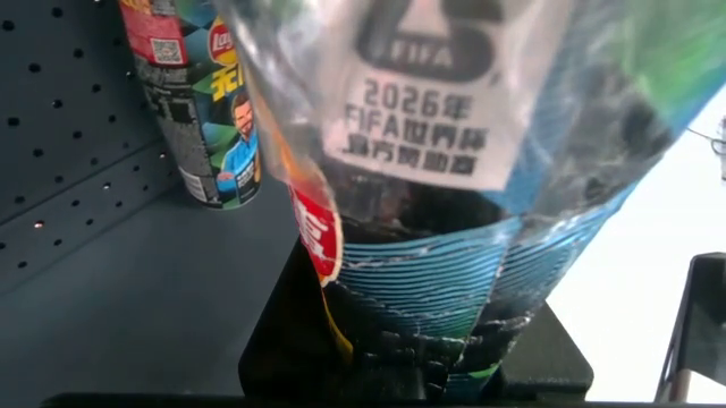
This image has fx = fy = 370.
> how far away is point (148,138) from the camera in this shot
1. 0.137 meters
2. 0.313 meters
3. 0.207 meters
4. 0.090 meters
2. 0.313 meters
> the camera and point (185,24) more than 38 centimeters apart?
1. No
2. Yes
1. No
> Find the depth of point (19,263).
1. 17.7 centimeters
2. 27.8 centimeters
2. 27.8 centimeters
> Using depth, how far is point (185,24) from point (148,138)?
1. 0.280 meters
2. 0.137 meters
2. 0.137 meters
